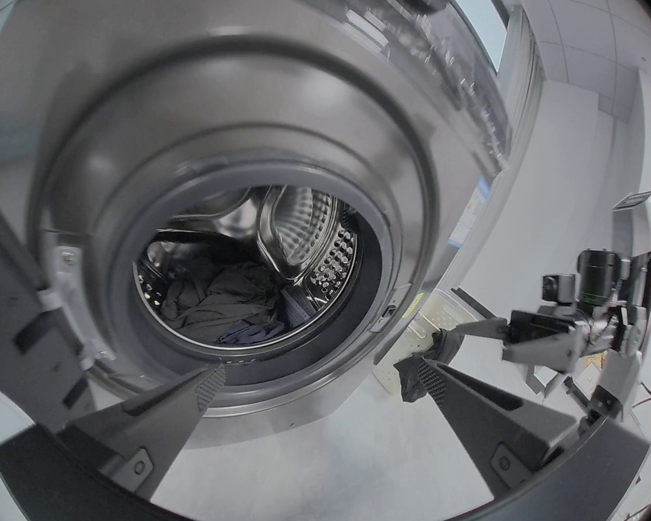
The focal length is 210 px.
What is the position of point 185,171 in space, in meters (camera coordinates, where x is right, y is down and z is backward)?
(-0.084, -0.054, -0.103)

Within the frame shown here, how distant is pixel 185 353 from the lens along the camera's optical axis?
0.785ft

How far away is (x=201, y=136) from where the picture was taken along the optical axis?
100 millimetres

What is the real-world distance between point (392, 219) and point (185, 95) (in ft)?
0.66

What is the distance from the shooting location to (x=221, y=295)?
35.5 cm

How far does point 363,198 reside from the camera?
0.573ft

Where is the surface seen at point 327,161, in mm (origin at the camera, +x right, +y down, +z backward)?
(2, -73, -145)

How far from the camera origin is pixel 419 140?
0.17m

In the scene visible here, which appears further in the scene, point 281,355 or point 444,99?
point 281,355

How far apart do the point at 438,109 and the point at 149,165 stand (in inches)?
9.12

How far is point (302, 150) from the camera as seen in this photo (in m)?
0.13

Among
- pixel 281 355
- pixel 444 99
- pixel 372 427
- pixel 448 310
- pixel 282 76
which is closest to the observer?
pixel 282 76

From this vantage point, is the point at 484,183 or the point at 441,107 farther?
the point at 484,183

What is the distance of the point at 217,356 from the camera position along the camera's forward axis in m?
0.28

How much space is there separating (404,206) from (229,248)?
0.37 metres

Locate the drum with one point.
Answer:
(301,228)

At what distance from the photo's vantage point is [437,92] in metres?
0.14

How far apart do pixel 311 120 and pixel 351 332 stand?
0.28m
